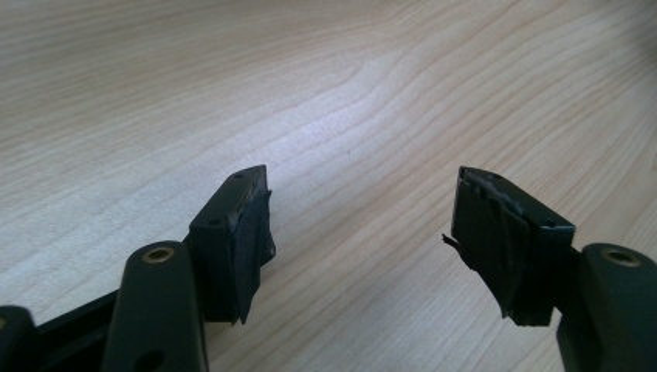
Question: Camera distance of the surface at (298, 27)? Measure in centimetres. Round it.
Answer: 14

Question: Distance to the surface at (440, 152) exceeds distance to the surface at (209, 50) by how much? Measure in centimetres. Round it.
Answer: 2

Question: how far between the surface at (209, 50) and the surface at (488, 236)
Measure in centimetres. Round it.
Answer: 12

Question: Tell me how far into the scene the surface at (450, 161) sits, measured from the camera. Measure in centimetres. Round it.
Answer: 15

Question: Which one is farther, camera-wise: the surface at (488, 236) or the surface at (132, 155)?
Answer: surface at (132, 155)

